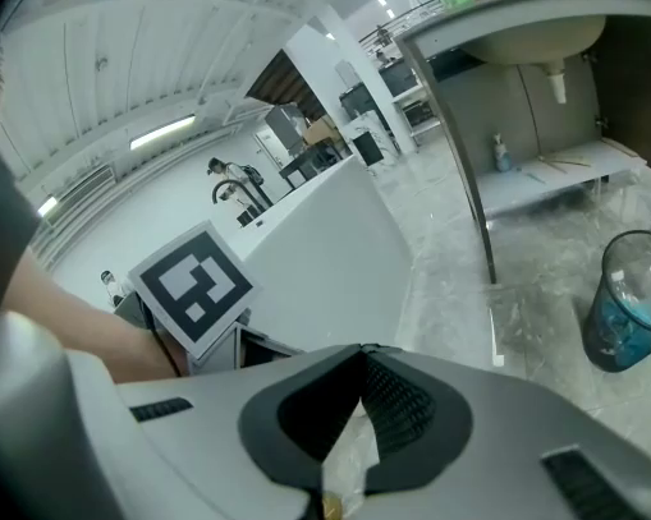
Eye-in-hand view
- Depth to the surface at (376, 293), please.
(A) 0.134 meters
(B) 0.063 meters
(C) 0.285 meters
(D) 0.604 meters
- D
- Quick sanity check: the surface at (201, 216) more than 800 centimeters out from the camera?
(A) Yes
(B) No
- B
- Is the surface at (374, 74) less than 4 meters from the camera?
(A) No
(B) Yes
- B
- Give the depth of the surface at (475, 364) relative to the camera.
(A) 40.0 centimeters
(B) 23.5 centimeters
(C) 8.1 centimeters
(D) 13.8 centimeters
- A
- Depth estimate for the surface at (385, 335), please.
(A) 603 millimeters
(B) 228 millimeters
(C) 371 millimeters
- A
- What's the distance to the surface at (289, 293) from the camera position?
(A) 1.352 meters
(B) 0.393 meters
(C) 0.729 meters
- B
